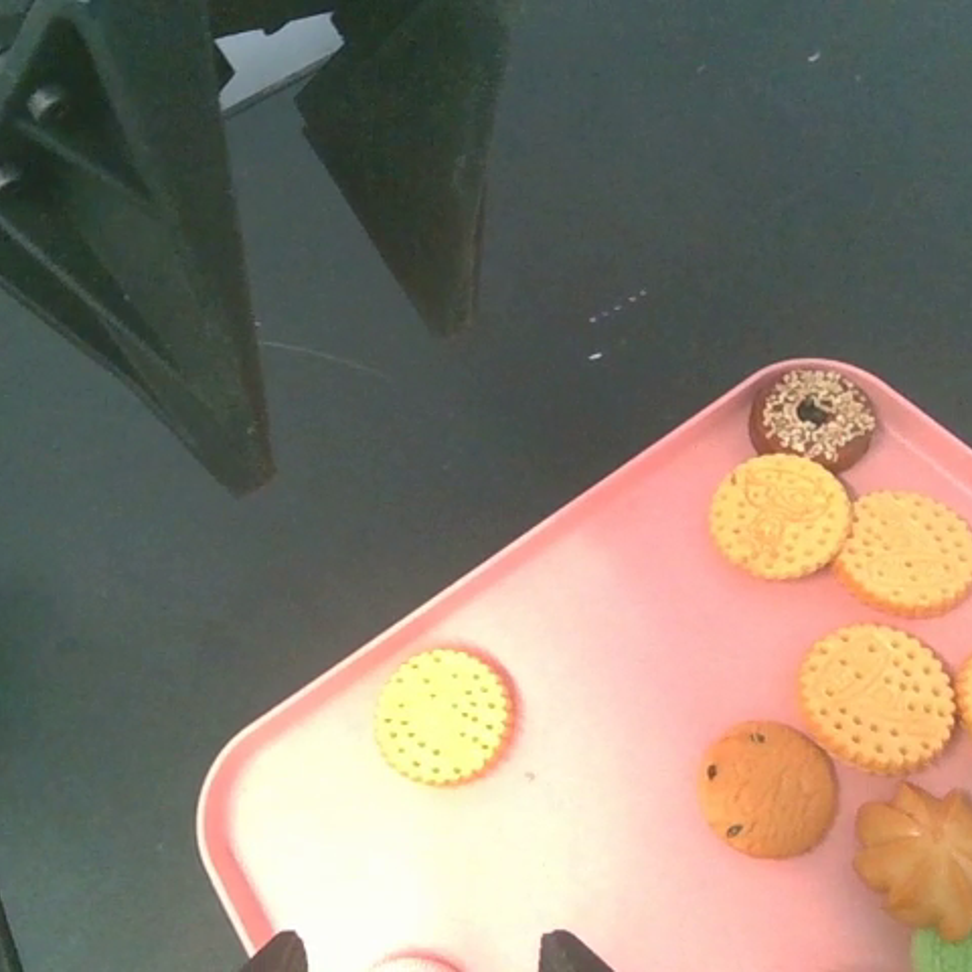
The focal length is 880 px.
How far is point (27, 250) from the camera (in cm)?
15.0
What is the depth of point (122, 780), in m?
0.323
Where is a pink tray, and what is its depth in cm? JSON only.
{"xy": [646, 642], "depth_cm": 31.3}
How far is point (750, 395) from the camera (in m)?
0.352
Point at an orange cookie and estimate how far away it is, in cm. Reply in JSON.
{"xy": [766, 780], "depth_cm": 27.8}
